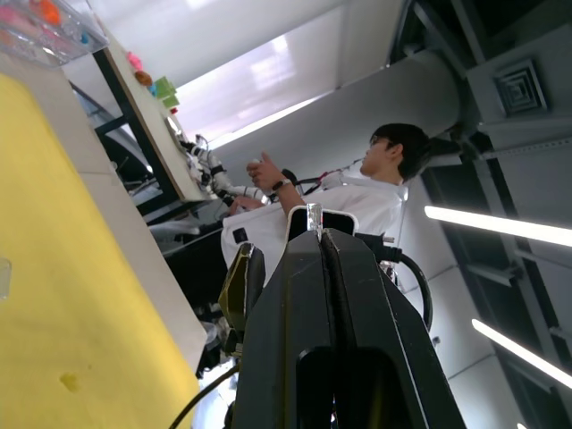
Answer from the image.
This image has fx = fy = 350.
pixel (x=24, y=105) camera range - 44.6 cm
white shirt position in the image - (x=357, y=202)
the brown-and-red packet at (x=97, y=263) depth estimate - Can't see any brown-and-red packet
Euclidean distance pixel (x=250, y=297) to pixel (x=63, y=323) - 23.6 cm
